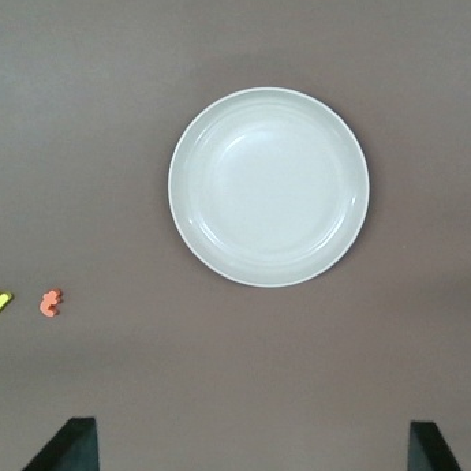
Right now, the plate at pixel [269, 174] is 39.4 cm from the gripper tips.
